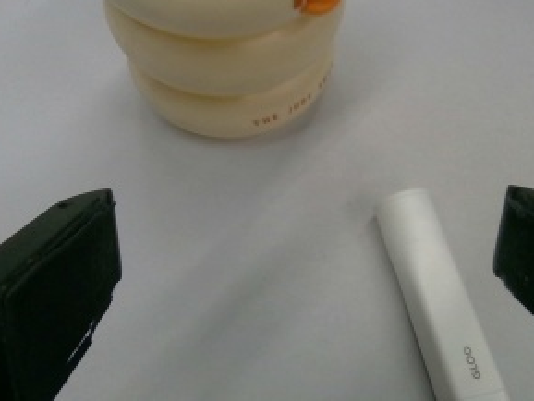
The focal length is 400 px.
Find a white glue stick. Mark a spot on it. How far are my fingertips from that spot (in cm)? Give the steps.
Where the fingertips would meet: at (298, 206), depth ≈ 11.4 cm
White glue stick: at (464, 376), depth ≈ 13.8 cm
Ahead = object depth - fingertip depth = 13.8 - 11.4 = 2.4 cm
Right of the fingertips ≈ 6.0 cm
Down from the fingertips ≈ 6.1 cm
Straight-line distance = √(ahead² + right² + down²) = √(2.4² + 6.0² + 6.1²) = 8.9 cm
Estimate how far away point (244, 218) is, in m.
0.18
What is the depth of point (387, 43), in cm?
23.1
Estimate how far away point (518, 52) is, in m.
0.23
